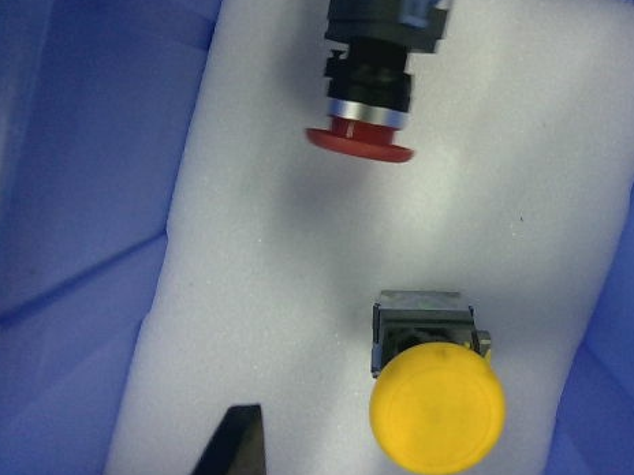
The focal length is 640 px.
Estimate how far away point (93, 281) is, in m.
0.190
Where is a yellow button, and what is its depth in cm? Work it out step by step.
Position in the image: (437, 411)
Opposite edges: (370, 409), (504, 409)
Size in the image = 504 - 370 = 134 px
Physical size ≈ 3.8 cm
Distance = focal length × physical size / size in the image = 640 × 3.8 / 134 = 18.1 cm
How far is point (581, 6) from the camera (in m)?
0.242
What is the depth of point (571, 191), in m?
0.250
